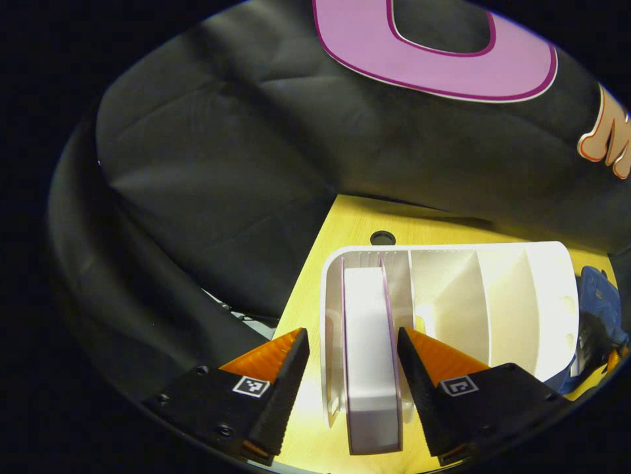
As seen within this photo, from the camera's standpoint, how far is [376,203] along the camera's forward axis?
48.7 cm

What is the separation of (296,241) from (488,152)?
0.47 m

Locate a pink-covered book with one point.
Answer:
(367, 329)

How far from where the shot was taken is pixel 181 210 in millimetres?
348

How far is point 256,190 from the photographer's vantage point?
40.6 cm

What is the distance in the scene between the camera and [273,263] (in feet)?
1.80

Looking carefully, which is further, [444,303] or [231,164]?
[231,164]

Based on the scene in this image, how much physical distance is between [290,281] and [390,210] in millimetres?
368

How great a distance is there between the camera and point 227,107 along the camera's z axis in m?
0.26

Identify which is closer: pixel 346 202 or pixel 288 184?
pixel 288 184

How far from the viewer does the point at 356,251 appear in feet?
0.65

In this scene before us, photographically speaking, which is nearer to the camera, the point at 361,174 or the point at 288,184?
the point at 361,174

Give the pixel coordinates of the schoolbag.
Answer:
(597, 296)

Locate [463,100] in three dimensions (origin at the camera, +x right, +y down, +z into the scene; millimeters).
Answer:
(161, -189, 150)

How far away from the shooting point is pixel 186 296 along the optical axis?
1.412 feet

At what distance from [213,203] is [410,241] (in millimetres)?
413

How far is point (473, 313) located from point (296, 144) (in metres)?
0.39

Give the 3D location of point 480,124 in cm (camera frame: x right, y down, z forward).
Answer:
(19.9, -16.9, 16.7)

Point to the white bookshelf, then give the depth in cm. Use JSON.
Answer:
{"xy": [499, 296], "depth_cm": 20.9}

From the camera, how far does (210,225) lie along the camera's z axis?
1.327ft

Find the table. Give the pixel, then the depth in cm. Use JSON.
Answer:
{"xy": [354, 224], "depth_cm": 46.7}
